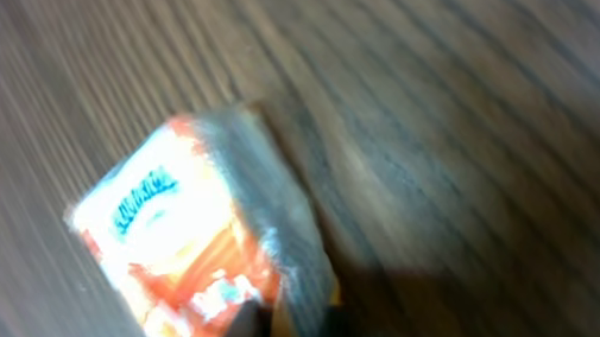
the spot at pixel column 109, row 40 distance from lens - 0.127 m
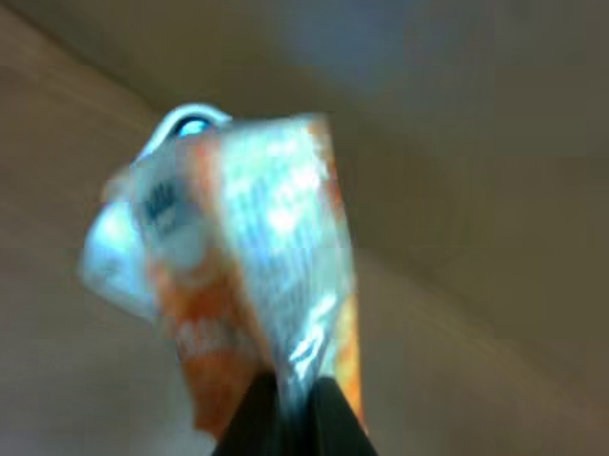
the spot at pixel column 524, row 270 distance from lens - 0.374 m
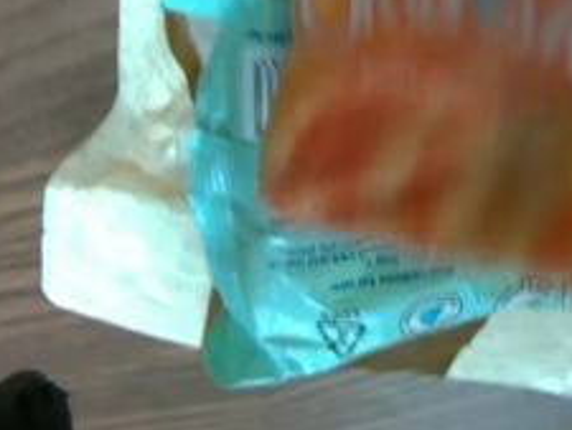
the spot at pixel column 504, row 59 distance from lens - 0.098 m
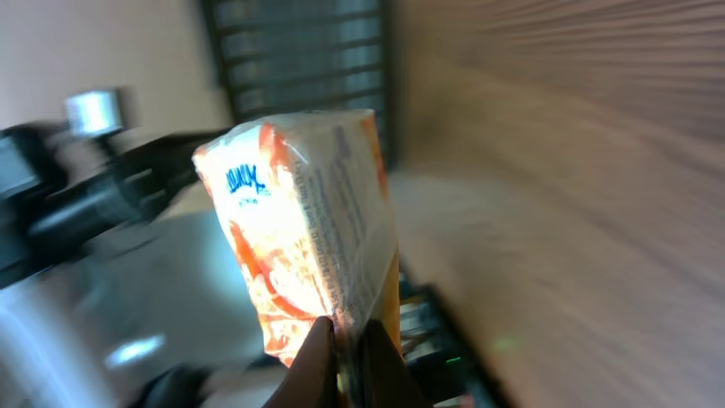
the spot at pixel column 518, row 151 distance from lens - 0.343 m
